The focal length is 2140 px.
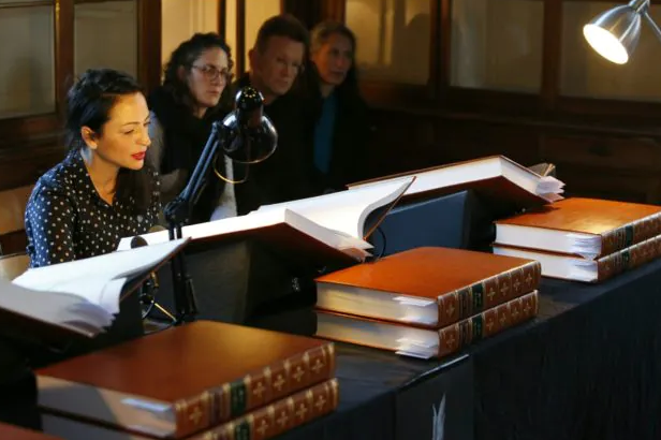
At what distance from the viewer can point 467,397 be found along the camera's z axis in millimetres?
3383

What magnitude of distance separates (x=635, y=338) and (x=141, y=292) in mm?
1191

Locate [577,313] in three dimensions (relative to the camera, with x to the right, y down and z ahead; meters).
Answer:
(0.45, 0.17, 3.91)

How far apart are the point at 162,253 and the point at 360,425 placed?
37 centimetres

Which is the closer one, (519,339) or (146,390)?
(146,390)

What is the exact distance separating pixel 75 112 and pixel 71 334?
2.10 metres

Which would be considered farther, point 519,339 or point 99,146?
point 99,146

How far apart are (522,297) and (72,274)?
103 centimetres

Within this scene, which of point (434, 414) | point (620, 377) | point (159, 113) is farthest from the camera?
point (159, 113)

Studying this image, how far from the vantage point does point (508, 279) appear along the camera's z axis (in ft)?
11.7

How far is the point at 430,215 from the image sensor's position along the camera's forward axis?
4.31 m

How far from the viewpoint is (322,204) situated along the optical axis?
12.5ft

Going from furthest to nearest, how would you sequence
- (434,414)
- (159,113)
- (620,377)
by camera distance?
(159,113), (620,377), (434,414)

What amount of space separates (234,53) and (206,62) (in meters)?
2.71

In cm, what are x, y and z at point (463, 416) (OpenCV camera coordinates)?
(21, 31, 339)

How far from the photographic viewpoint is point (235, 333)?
9.63 ft

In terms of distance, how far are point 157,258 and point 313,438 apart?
12.2 inches

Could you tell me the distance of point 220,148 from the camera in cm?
337

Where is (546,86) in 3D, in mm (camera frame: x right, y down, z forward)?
(905, -559, 8980)

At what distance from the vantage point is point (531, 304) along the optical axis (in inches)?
146

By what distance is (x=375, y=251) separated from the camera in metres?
4.16

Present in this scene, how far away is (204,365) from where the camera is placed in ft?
8.78

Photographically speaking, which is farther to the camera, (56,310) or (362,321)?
(362,321)
